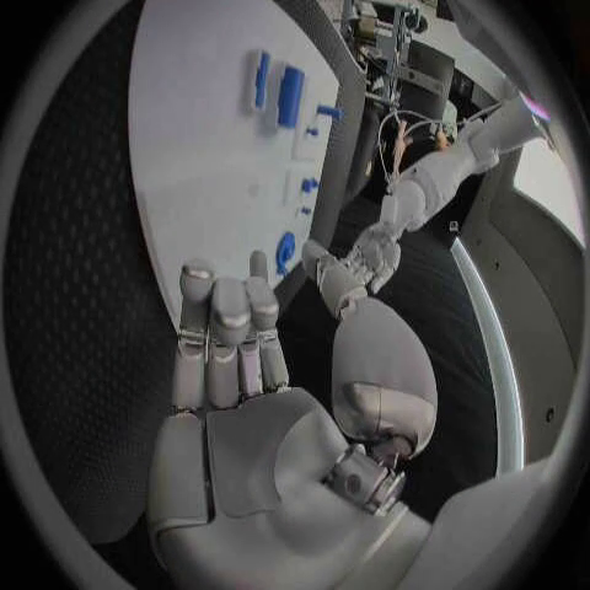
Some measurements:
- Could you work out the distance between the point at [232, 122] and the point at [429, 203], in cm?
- It comes to 42.5 centimeters.
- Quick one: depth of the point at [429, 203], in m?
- Roughly 0.290 meters from the viewpoint.
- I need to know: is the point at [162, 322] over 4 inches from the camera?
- Yes
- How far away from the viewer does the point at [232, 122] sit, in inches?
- Its depth is about 4.8 inches.
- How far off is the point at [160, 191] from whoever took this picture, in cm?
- Close to 9.4 centimeters.
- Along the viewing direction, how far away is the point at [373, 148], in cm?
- Approximately 110.0 centimeters.
